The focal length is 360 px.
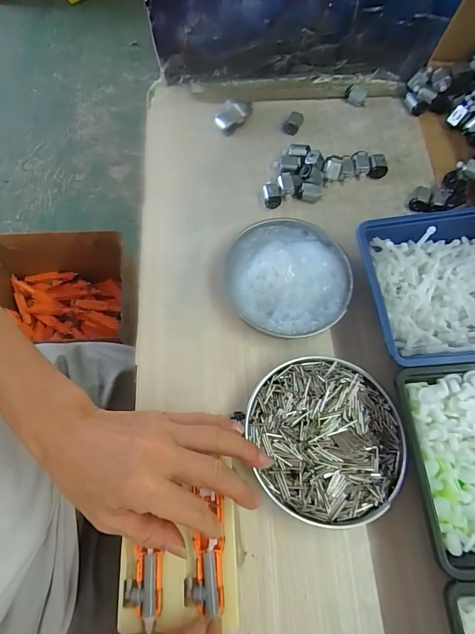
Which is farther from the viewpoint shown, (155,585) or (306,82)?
(306,82)

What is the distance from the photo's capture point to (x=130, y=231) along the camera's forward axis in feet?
4.028

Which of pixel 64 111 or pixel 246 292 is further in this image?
pixel 64 111

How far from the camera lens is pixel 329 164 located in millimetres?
429

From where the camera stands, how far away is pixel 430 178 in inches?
17.96

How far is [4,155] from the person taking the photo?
1223mm

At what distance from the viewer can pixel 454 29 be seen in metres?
0.431

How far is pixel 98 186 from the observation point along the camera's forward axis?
4.065 ft

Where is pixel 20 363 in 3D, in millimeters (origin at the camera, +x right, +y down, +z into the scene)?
(-175, 37, 274)

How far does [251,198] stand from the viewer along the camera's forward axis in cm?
43.1

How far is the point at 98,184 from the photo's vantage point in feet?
4.069

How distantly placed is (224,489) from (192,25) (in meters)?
0.506

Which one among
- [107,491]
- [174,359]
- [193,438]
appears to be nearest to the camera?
[107,491]

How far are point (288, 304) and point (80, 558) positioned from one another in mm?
344

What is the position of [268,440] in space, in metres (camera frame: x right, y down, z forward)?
(0.025, 0.107, 0.320)

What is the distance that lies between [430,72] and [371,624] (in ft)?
1.940

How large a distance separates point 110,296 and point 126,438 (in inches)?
26.70

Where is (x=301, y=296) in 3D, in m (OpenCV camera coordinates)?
(0.063, -0.022, 0.373)

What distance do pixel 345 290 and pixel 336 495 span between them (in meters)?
0.187

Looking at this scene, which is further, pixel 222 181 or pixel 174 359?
pixel 222 181

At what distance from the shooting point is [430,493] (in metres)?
0.290

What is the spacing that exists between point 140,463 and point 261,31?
51.3 centimetres

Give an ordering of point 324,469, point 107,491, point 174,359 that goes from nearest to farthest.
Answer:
point 107,491 → point 324,469 → point 174,359
